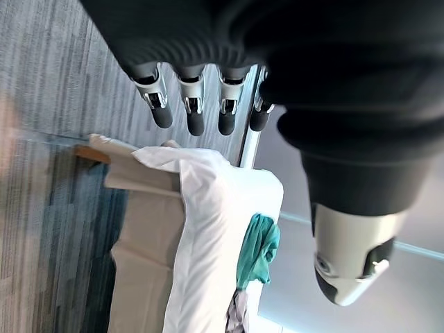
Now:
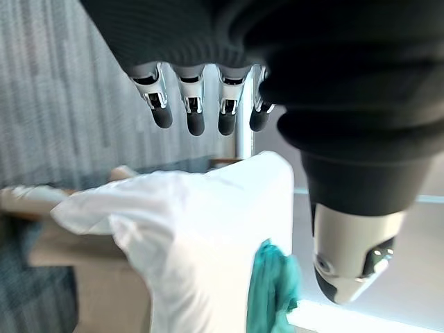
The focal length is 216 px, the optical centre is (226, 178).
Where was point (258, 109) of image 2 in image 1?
on the gripper
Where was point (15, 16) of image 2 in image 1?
hidden
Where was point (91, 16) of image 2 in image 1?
on the gripper
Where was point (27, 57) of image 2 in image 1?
hidden
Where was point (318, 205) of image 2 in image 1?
on the gripper
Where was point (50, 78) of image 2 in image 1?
hidden
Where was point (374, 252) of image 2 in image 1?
on the gripper
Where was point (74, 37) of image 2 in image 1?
hidden
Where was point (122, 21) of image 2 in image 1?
on the gripper
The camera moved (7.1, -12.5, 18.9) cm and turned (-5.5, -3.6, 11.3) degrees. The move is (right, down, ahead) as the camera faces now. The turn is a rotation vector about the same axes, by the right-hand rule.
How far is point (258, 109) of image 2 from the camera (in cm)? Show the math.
In image 1: it moves with the camera, so can't triangulate
Depth by eye: about 14.4 cm
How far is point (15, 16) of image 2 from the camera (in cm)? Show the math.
In image 1: hidden, so can't triangulate
Depth by eye: about 46.9 cm
